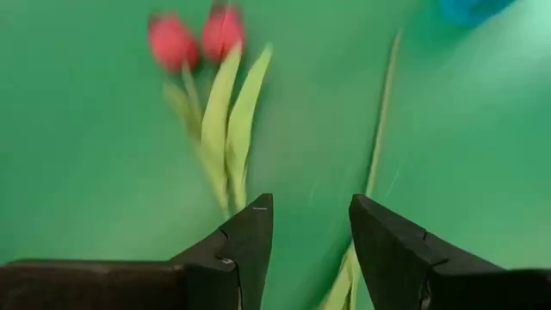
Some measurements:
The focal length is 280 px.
1. To tow the blue vase toward the nearer side edge of the picture, do you pull it left?
A. no B. yes
A
2. Would the leaf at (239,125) have a smaller row number than the blue vase in an image array where row 0 is the top?
A. no B. yes
A
3. To guard the leaf against a sideways collision with the blue vase, on which side of the leaf should a bumper go, right or left?
A. right B. left
A
4. If the gripper moved sideways into the leaf, which side of the gripper, right or left, would lead into the contact, as the camera sees it?
A. right B. left
B
